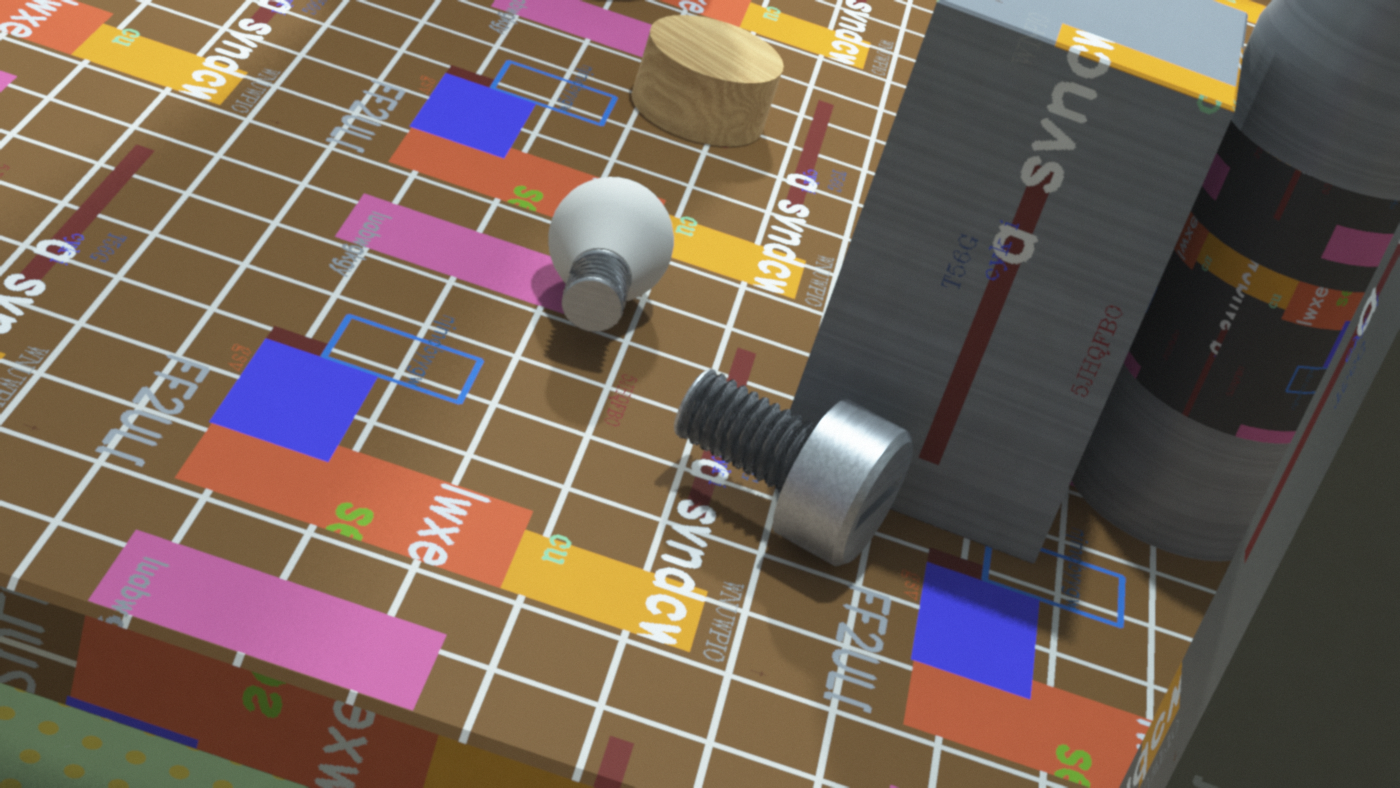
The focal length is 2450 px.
Input: checking depth order, the box near 1020,242 or the cylinder near 706,80 nearer the camera?
Output: The box
Input: In terms of distance to the camera, which is greater: the point at 866,113 or the point at 1184,542?
Output: The point at 866,113
Input: What distance separates the bulb near 608,249 from the camera?
Output: 659mm
